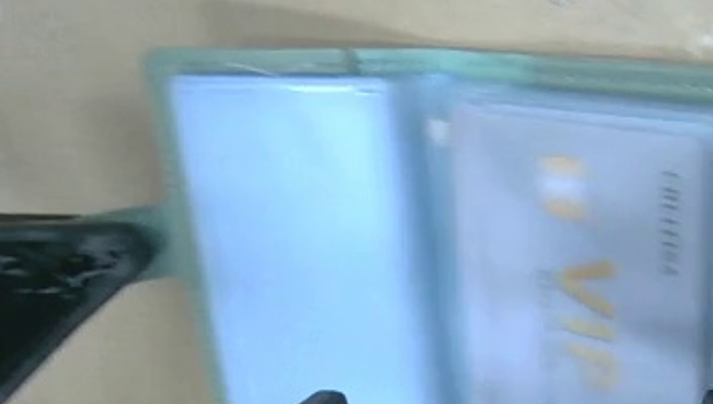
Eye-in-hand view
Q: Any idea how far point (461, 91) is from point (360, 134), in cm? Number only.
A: 2.4
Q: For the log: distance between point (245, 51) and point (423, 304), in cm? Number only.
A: 7.7
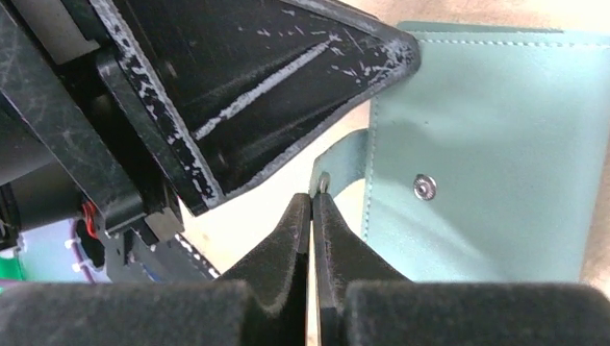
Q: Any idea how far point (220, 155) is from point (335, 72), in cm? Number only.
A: 4.2
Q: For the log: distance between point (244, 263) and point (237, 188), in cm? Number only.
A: 4.0
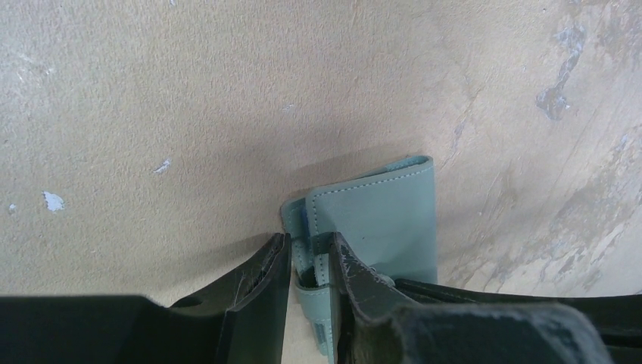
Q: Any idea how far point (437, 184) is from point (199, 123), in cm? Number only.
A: 13.2
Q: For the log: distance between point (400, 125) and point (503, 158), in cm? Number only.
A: 8.7
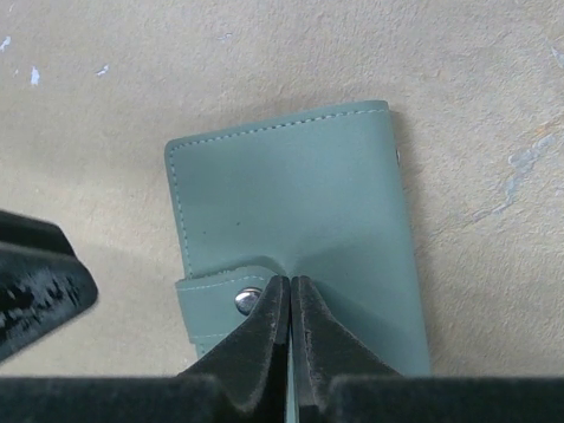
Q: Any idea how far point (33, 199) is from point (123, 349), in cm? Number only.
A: 7.5
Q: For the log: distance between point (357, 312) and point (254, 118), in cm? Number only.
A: 7.2
